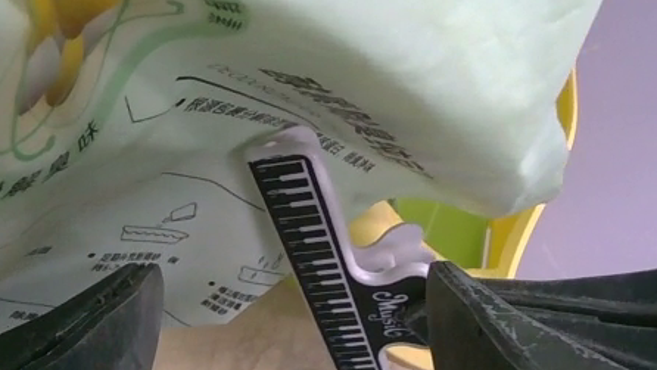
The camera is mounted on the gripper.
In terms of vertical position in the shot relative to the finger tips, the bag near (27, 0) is further up.
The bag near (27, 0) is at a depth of 5.9 cm.
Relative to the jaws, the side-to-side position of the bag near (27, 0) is 2.0 cm to the left.
